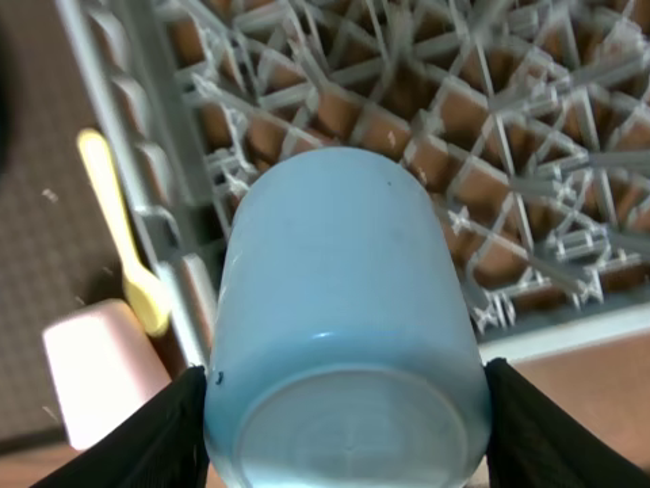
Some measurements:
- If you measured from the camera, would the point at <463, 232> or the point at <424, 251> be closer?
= point at <424, 251>
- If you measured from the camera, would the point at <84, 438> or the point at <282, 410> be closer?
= point at <282, 410>
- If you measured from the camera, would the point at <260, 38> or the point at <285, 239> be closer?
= point at <285, 239>
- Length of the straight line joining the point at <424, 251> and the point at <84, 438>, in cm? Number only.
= 31
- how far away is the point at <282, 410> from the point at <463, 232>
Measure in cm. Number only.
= 26
